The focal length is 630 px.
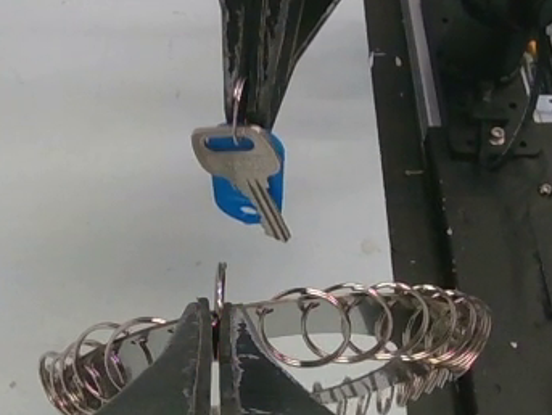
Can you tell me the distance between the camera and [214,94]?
53.1 cm

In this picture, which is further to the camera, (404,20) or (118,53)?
(404,20)

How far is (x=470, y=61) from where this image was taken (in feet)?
1.704

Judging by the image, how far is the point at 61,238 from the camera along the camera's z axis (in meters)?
0.443

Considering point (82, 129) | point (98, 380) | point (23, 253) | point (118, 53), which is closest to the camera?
point (98, 380)

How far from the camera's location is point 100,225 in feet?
1.480

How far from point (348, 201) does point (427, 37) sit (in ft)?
0.609

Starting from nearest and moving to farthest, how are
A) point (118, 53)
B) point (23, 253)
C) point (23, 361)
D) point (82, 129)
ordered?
1. point (23, 361)
2. point (23, 253)
3. point (82, 129)
4. point (118, 53)

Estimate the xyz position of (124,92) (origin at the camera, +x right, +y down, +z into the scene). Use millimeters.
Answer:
(-128, -97, 527)

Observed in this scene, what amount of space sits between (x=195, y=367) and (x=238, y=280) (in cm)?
33.4

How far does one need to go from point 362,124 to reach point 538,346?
0.700 ft

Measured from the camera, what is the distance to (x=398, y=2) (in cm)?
61.4

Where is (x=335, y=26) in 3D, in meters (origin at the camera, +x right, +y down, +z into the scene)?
(0.053, -0.163, 0.584)

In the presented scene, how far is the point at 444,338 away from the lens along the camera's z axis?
18.3 centimetres

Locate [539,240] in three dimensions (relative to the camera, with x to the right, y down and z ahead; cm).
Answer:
(18.4, 2.4, 45.5)

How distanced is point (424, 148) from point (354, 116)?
6.1 cm

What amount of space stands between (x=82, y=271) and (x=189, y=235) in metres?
0.079

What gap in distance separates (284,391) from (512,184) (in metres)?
0.431

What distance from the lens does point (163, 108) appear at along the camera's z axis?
20.40 inches

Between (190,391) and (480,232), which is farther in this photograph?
(480,232)

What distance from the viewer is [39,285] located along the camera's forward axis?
421 mm

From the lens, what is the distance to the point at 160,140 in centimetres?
49.9
